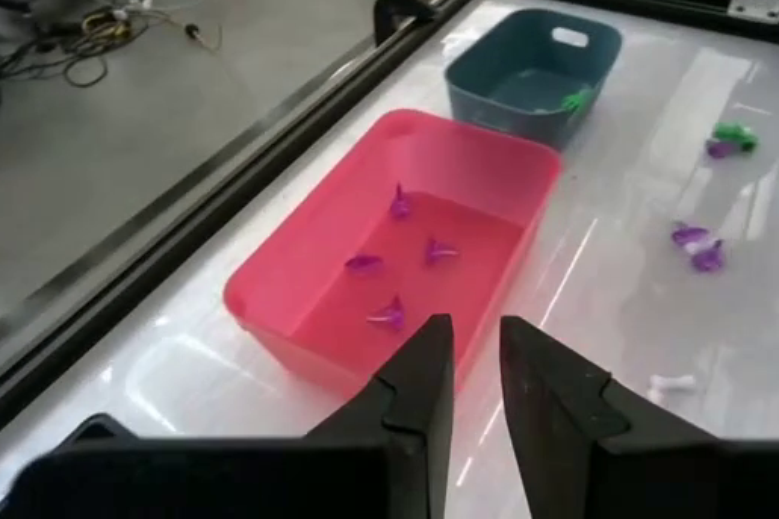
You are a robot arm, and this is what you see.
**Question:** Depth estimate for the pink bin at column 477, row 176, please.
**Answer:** Approximately 34.3 centimetres.

